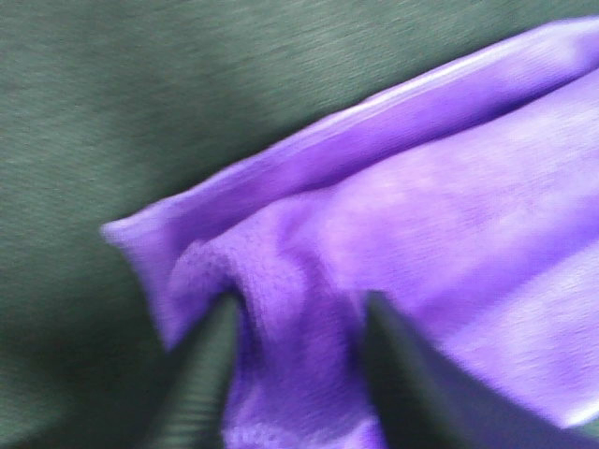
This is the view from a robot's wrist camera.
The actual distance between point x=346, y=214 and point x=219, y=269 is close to 4.0 centimeters.
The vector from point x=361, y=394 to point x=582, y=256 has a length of 9.3 centimeters.
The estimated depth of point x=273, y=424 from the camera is 11.1 centimeters.
